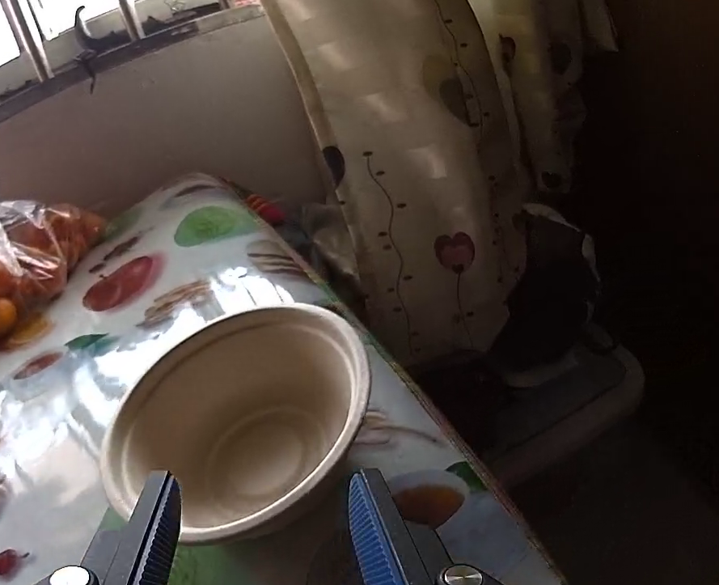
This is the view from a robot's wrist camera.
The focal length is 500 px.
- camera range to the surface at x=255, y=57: 26 in
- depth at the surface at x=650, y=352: 31 in
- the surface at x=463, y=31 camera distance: 18 in
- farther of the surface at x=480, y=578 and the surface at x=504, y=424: The surface at x=504, y=424
